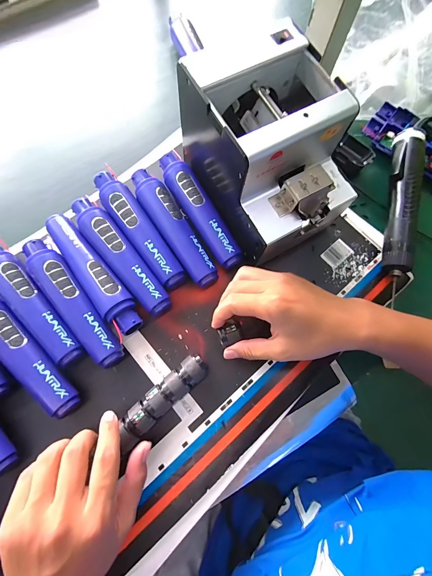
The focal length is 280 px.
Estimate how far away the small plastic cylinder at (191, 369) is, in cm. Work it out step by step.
Endpoints: (182, 380), (203, 360)
Physical span ≈ 3.2 cm
Span in pixels = sqrt((203 - 182)^2 + (380 - 360)^2) = 29 px
Distance = focal length * physical span / span in pixels = 280 * 3.2 / 29 = 30.9 cm
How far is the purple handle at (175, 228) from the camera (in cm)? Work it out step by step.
Endpoints: (136, 170), (212, 284)
Physical span ≈ 17.3 cm
Span in pixels = sqrt((212 - 136)^2 + (284 - 170)^2) = 137 px
Distance = focal length * physical span / span in pixels = 280 * 17.3 / 137 = 35.4 cm
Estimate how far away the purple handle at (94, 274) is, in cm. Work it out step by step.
Endpoints: (47, 219), (136, 330)
Physical span ≈ 17.2 cm
Span in pixels = sqrt((136 - 47)^2 + (330 - 219)^2) = 142 px
Distance = focal length * physical span / span in pixels = 280 * 17.2 / 142 = 33.9 cm
